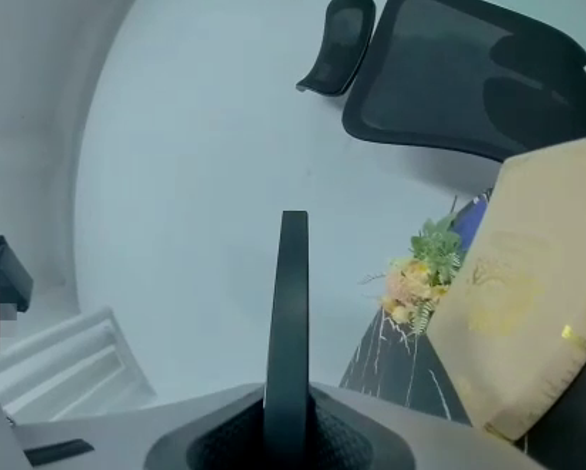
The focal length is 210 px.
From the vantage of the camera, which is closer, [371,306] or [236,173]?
[371,306]

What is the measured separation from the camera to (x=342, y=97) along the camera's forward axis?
61.0 centimetres

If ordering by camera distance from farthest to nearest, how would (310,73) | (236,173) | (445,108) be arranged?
(236,173)
(310,73)
(445,108)

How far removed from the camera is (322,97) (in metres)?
0.624

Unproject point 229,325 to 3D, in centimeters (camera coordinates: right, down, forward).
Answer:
(-25.3, 35.3, 78.0)

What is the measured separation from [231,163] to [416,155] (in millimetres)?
578

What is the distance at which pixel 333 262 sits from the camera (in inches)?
25.69

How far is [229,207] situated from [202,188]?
5.31 inches

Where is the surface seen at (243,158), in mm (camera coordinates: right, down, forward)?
(-161, -257, 706)

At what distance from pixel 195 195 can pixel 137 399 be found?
1.408m

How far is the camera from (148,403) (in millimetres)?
987

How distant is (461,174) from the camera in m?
0.534

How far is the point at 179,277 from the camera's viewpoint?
2.706 feet

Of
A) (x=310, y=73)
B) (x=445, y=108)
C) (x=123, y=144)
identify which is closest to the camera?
(x=445, y=108)

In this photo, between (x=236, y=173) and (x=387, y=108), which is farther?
(x=236, y=173)

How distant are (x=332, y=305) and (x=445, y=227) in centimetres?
46.8

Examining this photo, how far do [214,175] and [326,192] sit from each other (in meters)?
0.398

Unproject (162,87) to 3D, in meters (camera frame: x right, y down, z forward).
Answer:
(-0.546, -0.654, 0.777)

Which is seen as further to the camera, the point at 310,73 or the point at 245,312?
the point at 245,312

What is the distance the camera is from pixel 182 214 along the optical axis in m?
0.792

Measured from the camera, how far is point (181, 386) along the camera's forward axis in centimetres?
92.4

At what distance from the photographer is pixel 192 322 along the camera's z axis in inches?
32.81

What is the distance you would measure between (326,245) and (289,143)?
33.9cm
